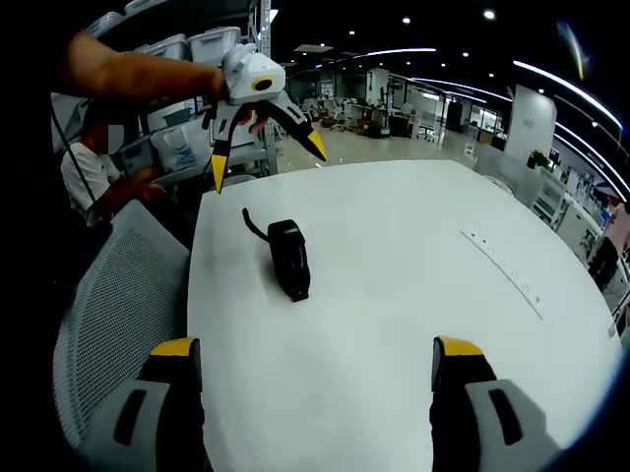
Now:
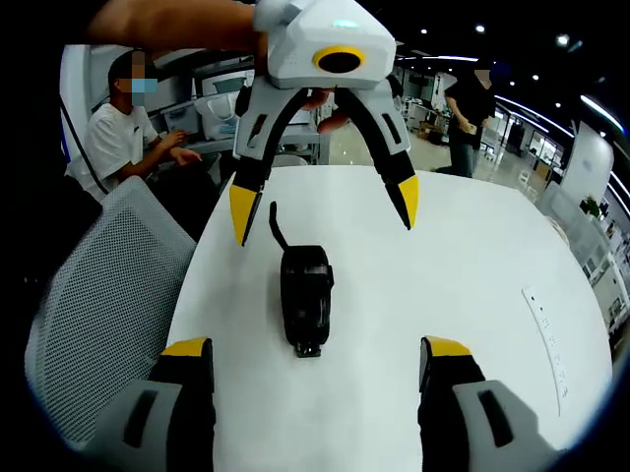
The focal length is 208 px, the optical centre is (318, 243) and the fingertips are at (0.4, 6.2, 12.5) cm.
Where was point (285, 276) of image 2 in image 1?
[272, 240]
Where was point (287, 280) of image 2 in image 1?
[274, 242]
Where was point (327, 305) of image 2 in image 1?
[304, 254]
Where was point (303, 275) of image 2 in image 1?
[284, 235]
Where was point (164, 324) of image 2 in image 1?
[179, 314]
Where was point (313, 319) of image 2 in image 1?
[297, 264]
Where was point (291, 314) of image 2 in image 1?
[282, 264]
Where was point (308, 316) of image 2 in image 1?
[295, 265]
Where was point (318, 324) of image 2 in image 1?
[301, 266]
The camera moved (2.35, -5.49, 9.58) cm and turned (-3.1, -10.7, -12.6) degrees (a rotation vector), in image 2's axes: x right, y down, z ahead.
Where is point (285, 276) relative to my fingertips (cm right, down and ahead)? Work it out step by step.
Same point in image 1: (272, 240)
Lens distortion: small
With the camera's turn undone = (272, 240) rotated by (3.1, 10.7, 12.6) degrees = (314, 223)
Shift in y = 223 - 276 = -53 px
Pixels from centre = 223 - 243 = -20 px
Depth = (focal length · move down - pixels from centre · move ahead) / shift = (208 · (-5.49) - (-20) · 9.58) / (-53) = (-1141.92 - (-191.6)) / (-53) = -950.32 / (-53) = 17.9 cm
Right of the camera = (x - centre x) · depth / focal length = (285 - 318) · 17.9 / 208 = -2.8 cm
Down from the camera = (y - centre y) · depth / focal length = (276 - 243) · 17.9 / 208 = 2.8 cm
From the fingertips = (right, down, depth) - fingertips = (-2.8, 2.8, 17.9) - (0.4, 6.2, 12.5) = (-3.2, -3.4, 5.4) cm
Between the fingers? no
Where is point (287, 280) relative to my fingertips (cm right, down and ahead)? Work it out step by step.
Same point in image 1: (274, 242)
Lens distortion: small
With the camera's turn undone = (274, 242) rotated by (3.1, 10.7, 12.6) degrees = (316, 226)
Shift in y = 226 - 280 = -54 px
Pixels from centre = 226 - 243 = -17 px
Depth = (focal length · move down - pixels from centre · move ahead) / shift = (208 · (-5.49) - (-17) · 9.58) / (-54) = (-1141.92 - (-162.86)) / (-54) = -979.06 / (-54) = 18.1 cm
Right of the camera = (x - centre x) · depth / focal length = (287 - 318) · 18.1 / 208 = -2.7 cm
Down from the camera = (y - centre y) · depth / focal length = (280 - 243) · 18.1 / 208 = 3.2 cm
From the fingertips = (right, down, depth) - fingertips = (-2.7, 3.2, 18.1) - (0.4, 6.2, 12.5) = (-3.1, -3.0, 5.6) cm
Between the fingers? no
